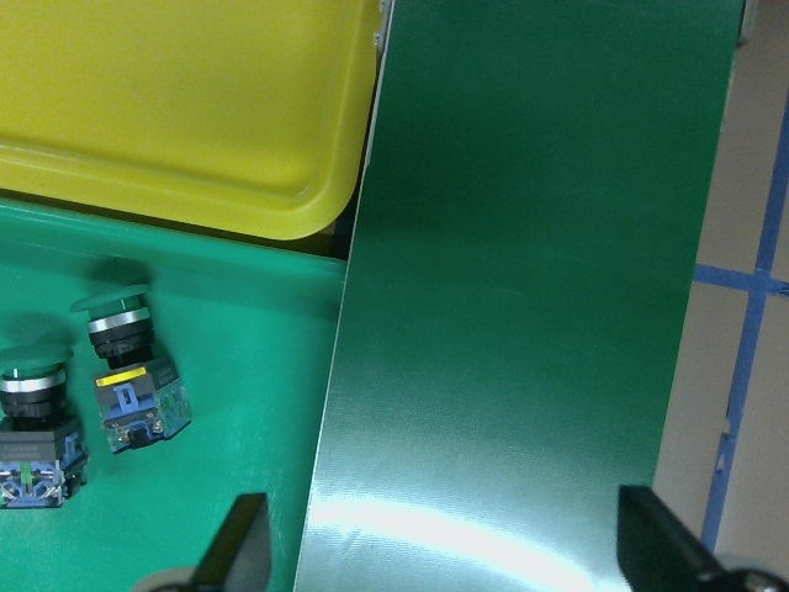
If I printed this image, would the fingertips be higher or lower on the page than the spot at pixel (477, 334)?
In the image, the fingertips appear lower than the spot at pixel (477, 334).
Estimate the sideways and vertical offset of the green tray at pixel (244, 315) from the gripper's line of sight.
Relative to where the gripper currently aims, the green tray at pixel (244, 315) lies 94 mm left and 31 mm up.
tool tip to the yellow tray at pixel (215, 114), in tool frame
Measured from the fingertips in the gripper frame, the yellow tray at pixel (215, 114) lies 109 mm left, 137 mm up and 160 mm forward.
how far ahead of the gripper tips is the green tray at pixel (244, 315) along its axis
For the fingertips to be even with the green tray at pixel (244, 315), the arm must advance 153 mm.
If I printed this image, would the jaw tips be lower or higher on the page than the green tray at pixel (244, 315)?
In the image, the jaw tips appear lower than the green tray at pixel (244, 315).
